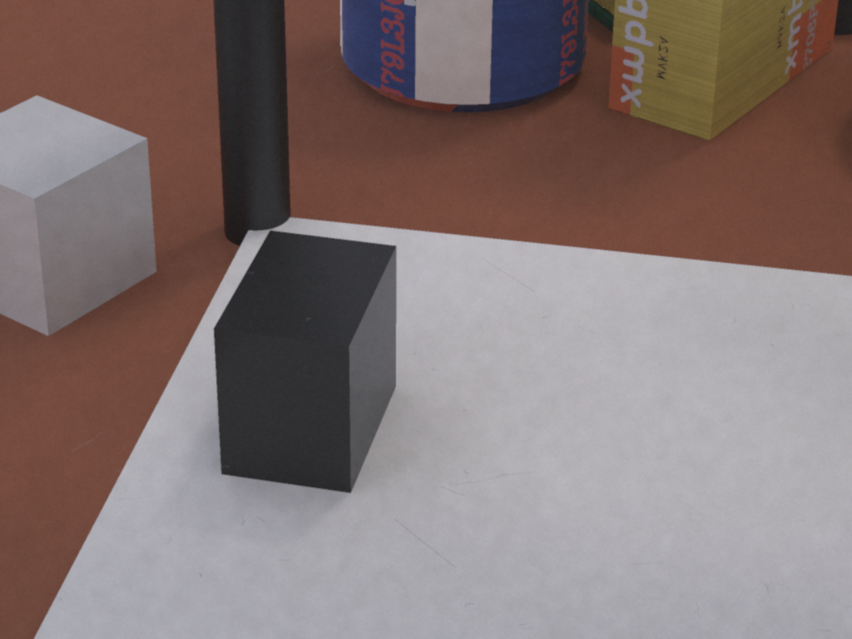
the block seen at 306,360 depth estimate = 52 cm
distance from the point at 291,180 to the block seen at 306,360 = 18 cm
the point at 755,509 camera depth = 53 cm
